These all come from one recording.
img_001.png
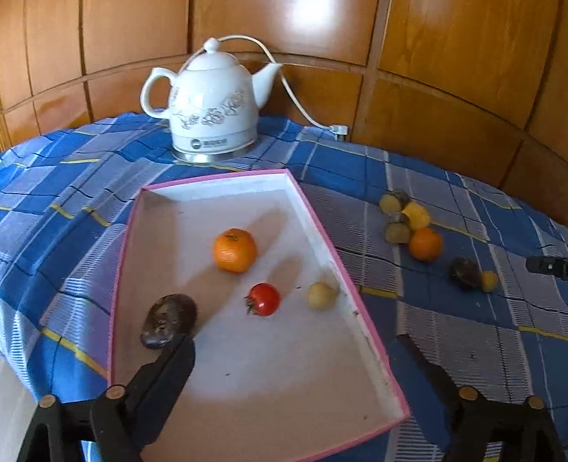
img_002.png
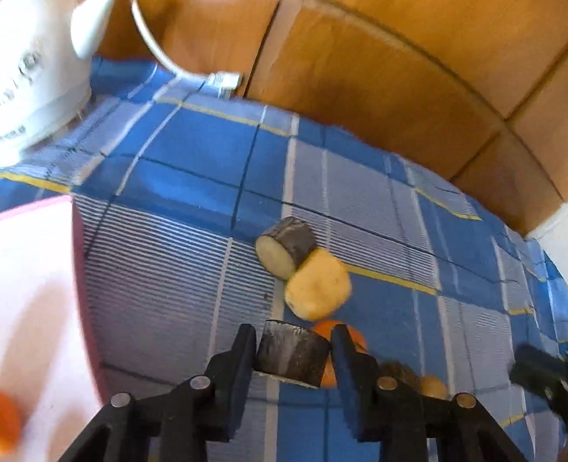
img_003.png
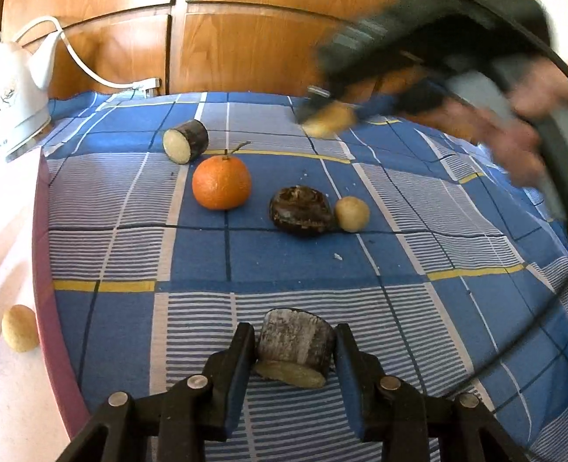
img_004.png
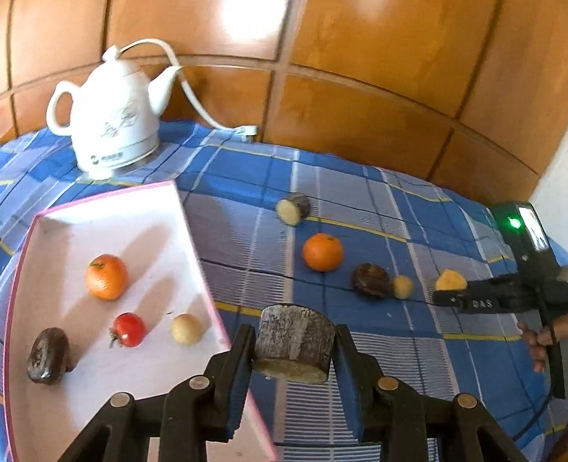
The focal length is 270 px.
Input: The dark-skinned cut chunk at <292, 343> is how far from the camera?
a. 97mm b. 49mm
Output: a. 97mm
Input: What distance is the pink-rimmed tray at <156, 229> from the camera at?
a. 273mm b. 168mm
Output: a. 273mm
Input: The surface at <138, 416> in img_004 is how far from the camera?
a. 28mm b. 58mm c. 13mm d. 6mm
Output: b. 58mm
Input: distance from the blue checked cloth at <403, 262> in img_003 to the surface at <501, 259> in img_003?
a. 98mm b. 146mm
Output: b. 146mm
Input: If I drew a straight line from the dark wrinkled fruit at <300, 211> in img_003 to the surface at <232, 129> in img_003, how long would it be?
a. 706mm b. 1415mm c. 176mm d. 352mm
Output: c. 176mm
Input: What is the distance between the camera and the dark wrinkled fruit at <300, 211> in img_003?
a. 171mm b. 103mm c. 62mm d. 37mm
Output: a. 171mm
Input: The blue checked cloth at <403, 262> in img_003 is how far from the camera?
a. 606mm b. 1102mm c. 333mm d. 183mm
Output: d. 183mm
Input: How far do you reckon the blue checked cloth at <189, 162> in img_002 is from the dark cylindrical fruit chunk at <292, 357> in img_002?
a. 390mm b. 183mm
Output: b. 183mm
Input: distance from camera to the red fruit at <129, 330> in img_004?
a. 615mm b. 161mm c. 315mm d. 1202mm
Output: b. 161mm
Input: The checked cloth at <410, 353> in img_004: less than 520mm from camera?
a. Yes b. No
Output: a. Yes
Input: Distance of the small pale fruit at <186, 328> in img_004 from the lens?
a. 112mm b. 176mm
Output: b. 176mm
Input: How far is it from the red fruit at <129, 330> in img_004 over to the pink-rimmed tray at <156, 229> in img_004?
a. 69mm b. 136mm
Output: b. 136mm
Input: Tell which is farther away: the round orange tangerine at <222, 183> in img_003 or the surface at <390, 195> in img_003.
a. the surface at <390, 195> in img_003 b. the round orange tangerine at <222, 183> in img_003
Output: a. the surface at <390, 195> in img_003
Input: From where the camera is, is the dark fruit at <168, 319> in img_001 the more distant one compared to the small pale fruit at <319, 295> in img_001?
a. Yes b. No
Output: b. No
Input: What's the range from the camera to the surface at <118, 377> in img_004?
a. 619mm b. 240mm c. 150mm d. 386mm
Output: c. 150mm
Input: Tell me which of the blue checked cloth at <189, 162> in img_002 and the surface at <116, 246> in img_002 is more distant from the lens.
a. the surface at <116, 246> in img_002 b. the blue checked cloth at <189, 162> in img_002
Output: b. the blue checked cloth at <189, 162> in img_002
